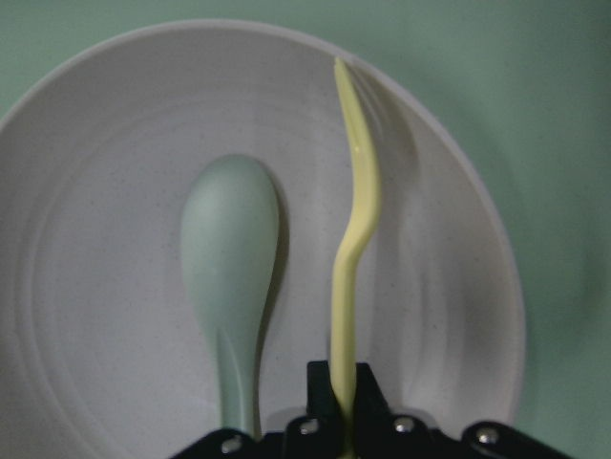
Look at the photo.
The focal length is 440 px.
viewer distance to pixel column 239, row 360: 15.8cm
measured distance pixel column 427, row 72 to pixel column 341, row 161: 4.2cm
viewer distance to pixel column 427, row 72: 14.9cm
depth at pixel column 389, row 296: 15.3cm
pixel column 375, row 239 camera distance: 15.1cm
